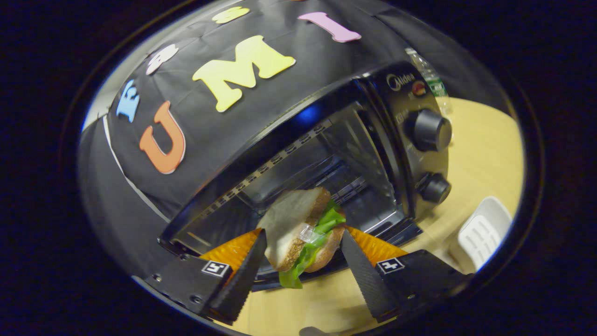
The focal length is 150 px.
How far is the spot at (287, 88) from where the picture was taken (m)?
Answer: Roughly 0.436 meters
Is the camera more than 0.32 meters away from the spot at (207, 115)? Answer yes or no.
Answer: Yes
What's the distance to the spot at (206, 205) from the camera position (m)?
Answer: Roughly 0.097 meters
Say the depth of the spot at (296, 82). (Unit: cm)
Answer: Roughly 42.7 centimeters
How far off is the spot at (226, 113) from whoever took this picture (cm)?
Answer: Roughly 46.6 centimeters
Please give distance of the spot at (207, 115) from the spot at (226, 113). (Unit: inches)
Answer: Roughly 3.5 inches
